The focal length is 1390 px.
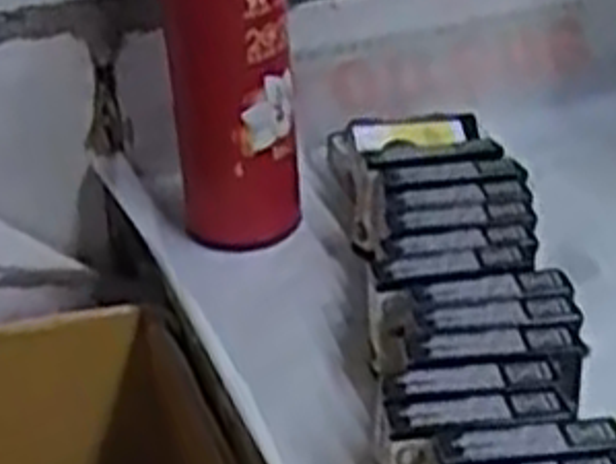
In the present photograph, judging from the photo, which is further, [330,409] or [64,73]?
[64,73]

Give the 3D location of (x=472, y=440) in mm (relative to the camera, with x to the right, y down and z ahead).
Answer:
(62, 79, 528)

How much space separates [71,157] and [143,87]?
0.257 ft

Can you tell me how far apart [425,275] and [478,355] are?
75mm

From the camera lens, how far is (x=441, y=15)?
2.856 ft

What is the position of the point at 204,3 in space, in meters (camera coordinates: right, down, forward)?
(-0.055, -0.121, 0.732)

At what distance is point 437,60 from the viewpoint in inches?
34.59

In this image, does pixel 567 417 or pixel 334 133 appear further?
pixel 334 133

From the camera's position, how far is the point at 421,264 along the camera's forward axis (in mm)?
645

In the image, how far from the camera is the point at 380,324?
63.8 centimetres

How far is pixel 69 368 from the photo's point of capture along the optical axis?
0.74 metres

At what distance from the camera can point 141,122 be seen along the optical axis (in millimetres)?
814

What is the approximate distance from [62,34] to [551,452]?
393 millimetres

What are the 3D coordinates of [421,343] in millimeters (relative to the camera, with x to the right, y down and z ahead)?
(48, 47, 588)

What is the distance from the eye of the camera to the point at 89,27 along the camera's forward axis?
789mm

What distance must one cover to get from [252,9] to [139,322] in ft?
0.61

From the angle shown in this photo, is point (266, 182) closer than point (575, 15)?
Yes

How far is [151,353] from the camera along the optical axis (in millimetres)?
791

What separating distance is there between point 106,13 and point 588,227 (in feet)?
0.98

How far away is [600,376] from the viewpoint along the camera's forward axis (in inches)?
25.17

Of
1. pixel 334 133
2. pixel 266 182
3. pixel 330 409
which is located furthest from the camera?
pixel 334 133

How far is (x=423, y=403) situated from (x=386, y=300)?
96 millimetres

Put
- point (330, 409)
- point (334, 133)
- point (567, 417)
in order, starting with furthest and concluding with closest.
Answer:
point (334, 133) → point (330, 409) → point (567, 417)
